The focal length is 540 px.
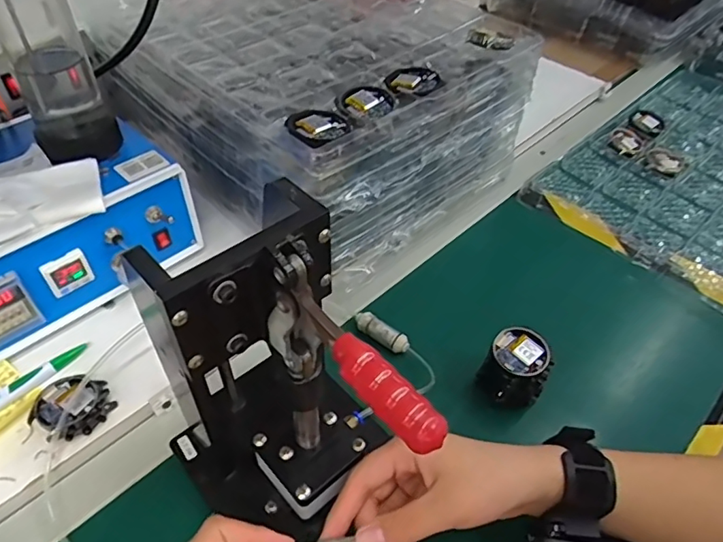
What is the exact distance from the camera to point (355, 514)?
332 millimetres

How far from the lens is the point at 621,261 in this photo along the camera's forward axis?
0.576 meters

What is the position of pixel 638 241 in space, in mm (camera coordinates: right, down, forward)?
(299, -32, 583)

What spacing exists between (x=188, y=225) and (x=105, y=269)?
0.088 meters

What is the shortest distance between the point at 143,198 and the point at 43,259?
0.094m

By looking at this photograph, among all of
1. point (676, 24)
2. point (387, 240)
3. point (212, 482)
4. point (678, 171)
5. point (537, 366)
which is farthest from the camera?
point (676, 24)

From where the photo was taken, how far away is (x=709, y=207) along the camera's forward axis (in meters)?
0.635

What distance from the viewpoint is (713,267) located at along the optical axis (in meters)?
0.571

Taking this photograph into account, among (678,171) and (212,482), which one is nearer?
(212,482)

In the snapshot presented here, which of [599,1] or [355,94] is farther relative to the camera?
[599,1]

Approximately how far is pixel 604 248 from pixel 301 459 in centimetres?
42.0

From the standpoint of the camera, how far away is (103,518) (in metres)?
0.380

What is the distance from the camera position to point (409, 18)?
0.591 meters

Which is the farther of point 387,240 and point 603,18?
point 603,18

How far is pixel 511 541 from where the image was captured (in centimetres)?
36.3

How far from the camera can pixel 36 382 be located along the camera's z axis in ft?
1.455

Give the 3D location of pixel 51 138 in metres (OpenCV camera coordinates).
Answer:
(-0.269, -0.115, 0.468)

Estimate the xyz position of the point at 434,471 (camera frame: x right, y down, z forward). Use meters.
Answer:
(0.044, 0.122, 0.328)

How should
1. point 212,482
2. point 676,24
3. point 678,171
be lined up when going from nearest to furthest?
point 212,482, point 678,171, point 676,24

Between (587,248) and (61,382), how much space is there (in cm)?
53.3

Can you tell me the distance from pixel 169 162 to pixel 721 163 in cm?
67.4

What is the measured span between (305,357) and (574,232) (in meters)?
0.442

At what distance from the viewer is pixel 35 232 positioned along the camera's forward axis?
415 millimetres
